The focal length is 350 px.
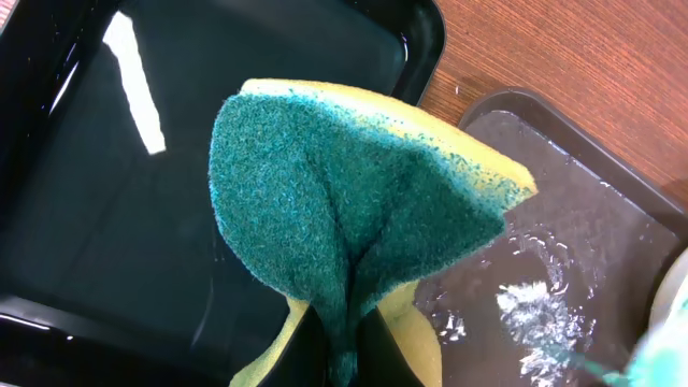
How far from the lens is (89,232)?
197 millimetres

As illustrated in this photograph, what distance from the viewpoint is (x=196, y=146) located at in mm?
208

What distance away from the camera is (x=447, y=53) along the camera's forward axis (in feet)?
0.81

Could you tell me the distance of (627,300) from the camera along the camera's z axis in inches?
11.75

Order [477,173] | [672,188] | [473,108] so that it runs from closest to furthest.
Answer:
[477,173] → [473,108] → [672,188]

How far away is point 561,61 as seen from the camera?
26.9cm

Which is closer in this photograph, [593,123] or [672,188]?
[593,123]

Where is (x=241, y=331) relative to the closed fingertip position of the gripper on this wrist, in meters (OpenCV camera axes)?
(-0.065, 0.053, 0.126)

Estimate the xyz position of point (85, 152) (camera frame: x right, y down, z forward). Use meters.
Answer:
(-0.146, -0.024, 0.194)

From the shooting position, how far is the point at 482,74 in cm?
25.4

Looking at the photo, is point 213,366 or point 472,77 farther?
point 472,77

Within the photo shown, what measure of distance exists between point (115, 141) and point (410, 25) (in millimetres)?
188

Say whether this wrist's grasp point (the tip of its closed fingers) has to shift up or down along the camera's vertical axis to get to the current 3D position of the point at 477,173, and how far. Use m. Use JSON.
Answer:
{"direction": "up", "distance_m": 0.038}

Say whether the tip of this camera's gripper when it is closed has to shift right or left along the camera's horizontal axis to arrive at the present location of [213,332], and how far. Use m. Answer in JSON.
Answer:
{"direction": "left", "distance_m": 0.081}

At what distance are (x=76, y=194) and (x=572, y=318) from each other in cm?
36.6

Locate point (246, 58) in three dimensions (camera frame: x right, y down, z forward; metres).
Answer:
(-0.060, -0.083, 0.211)

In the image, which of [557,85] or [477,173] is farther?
[557,85]

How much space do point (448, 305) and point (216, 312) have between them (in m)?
0.16

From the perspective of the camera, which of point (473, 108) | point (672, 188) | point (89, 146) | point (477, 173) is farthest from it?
point (672, 188)

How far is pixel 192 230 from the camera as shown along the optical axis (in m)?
0.21

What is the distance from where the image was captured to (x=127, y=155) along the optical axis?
199 millimetres

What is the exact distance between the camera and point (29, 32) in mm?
161

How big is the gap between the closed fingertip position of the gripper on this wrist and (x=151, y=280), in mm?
160

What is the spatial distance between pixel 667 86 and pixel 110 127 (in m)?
0.42

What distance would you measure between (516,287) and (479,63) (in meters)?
0.17

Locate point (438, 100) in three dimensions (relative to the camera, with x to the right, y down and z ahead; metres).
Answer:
(0.066, -0.067, 0.247)

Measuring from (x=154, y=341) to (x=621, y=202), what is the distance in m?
0.37
